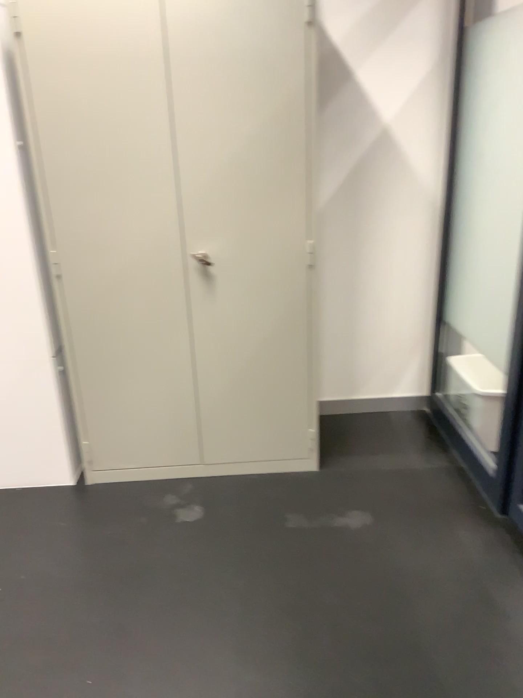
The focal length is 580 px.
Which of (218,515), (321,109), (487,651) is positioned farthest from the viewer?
(321,109)

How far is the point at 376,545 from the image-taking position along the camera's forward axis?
203cm

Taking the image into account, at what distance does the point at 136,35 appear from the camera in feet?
6.17

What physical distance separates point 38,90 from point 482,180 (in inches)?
73.1

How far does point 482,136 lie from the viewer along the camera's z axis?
2.51 m

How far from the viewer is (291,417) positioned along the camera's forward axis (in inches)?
94.3

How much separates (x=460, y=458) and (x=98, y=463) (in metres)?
1.55

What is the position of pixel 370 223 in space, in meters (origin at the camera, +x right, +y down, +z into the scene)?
(0.51, -0.55, 2.67)

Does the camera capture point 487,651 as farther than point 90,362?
No

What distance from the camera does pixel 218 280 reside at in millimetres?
2193

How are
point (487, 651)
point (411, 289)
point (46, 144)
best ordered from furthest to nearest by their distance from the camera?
point (411, 289) > point (46, 144) > point (487, 651)

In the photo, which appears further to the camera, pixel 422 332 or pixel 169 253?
pixel 422 332

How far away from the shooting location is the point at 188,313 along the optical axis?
7.33ft

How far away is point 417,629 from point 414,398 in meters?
1.46

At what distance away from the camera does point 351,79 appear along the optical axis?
2445 mm

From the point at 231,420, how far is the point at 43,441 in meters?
0.80

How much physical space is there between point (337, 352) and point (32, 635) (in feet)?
5.88

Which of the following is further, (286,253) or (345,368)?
(345,368)

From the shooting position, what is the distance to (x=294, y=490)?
7.72 feet

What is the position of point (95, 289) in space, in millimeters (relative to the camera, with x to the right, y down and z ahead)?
(-625, -198, 2182)

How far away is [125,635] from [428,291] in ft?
6.47

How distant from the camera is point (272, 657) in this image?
5.30ft

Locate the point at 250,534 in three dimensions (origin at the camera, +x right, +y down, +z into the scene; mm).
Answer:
(-36, 705, 2107)
